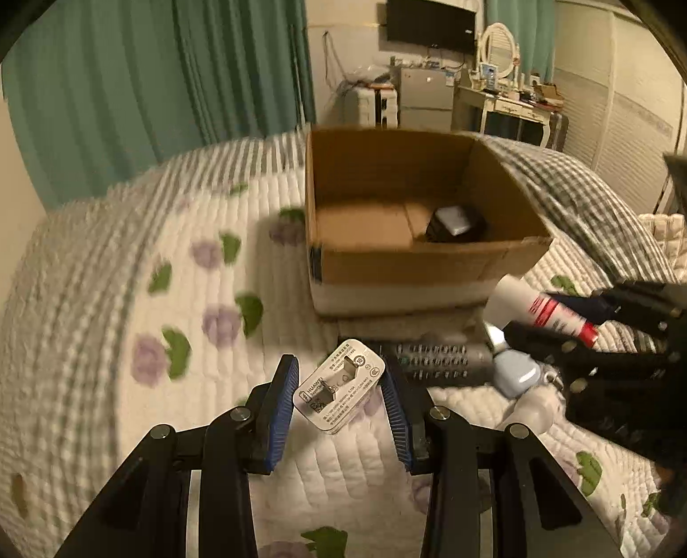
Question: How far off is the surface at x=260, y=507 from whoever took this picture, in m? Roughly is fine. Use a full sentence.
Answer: The camera is separated from the surface at x=260, y=507 by 0.14 m.

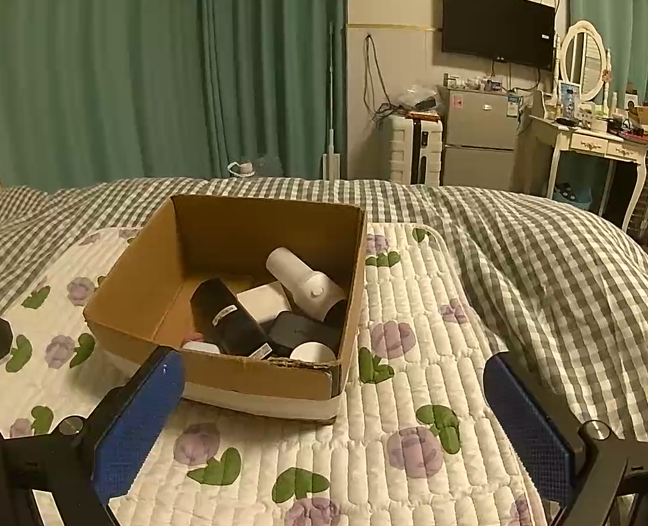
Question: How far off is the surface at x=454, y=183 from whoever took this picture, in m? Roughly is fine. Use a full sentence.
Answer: The camera is separated from the surface at x=454, y=183 by 1.80 m.

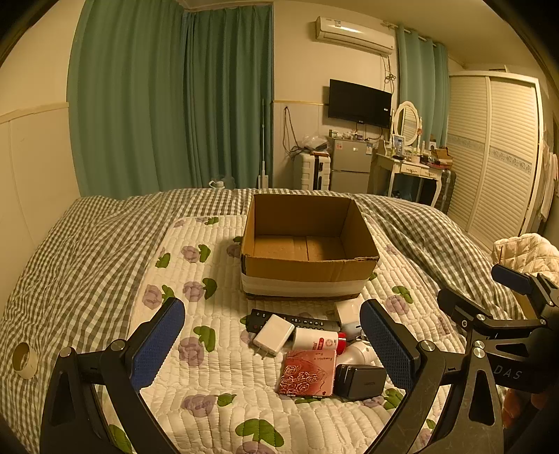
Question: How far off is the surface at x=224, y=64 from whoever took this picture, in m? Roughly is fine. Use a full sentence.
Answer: The camera is separated from the surface at x=224, y=64 by 1.66 m.

